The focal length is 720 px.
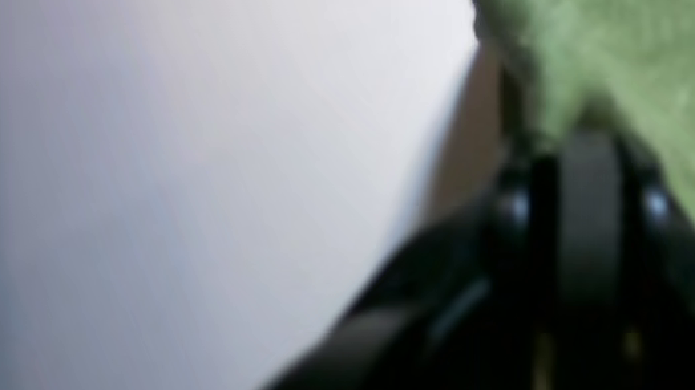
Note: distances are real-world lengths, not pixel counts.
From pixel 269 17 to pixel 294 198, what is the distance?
0.199ft

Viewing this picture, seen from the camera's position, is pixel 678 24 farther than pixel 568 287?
Yes

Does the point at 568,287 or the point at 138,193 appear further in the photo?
the point at 138,193

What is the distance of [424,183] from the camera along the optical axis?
21.8 cm

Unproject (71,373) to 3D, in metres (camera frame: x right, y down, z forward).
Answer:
(-0.069, 0.047, 0.215)

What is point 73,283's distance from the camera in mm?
224

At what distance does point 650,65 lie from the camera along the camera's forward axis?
0.21 metres

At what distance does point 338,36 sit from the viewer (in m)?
0.24

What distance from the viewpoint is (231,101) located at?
23.6cm

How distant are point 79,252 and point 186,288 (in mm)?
31

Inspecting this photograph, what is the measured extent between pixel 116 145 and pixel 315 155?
56 mm

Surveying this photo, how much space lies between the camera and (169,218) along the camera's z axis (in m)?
0.23

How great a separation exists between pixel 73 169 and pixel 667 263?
0.619ft

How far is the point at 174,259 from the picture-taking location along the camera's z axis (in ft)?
0.73

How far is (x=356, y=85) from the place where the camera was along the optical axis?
232mm

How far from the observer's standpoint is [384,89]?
230mm

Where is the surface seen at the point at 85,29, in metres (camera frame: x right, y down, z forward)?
(-0.074, -0.049, 0.250)

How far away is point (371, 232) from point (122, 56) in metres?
0.09

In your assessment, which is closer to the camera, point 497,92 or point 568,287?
point 568,287

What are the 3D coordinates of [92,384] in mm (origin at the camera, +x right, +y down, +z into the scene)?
(-64, 50, 214)

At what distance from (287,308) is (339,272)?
0.02m
